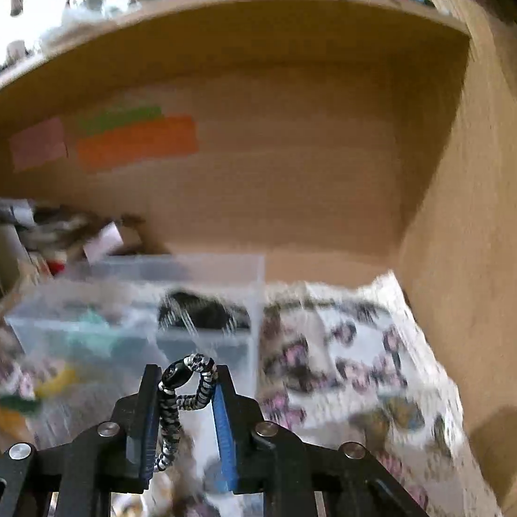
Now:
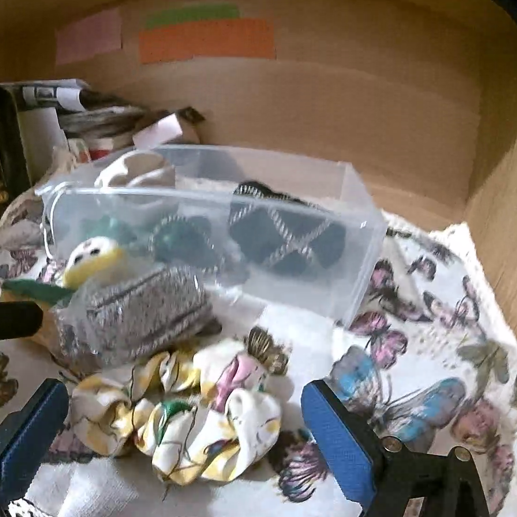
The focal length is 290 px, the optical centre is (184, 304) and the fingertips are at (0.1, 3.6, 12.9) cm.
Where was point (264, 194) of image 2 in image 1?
[182, 306]
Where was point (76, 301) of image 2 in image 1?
[40, 415]
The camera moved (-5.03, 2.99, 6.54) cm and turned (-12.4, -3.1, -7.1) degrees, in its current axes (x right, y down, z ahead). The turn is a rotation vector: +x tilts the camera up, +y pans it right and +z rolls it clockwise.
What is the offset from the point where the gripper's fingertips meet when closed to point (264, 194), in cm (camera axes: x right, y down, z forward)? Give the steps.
Match in image 1: (182, 306)
Lens distortion: too large to triangulate
Depth by eye ≈ 22.7 cm
Right of the camera ≈ 6.8 cm
Down from the camera ≈ -9.3 cm
Offset = (right, down, depth) - fingertips = (6.8, -9.3, 22.7) - (0.1, 3.6, 12.9) = (6.7, -12.9, 9.8) cm
Between the fingers? no
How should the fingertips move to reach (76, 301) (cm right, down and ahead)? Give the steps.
Match in image 1: (40, 415)
Lens distortion: too large to triangulate
Depth by eye ≈ 13.4 cm
Right of the camera ≈ -5.2 cm
Down from the camera ≈ -0.1 cm
Offset = (right, down, depth) - fingertips = (-5.2, -0.1, 13.4) - (0.1, 3.6, 12.9) = (-5.3, -3.7, 0.5) cm
Between the fingers? no
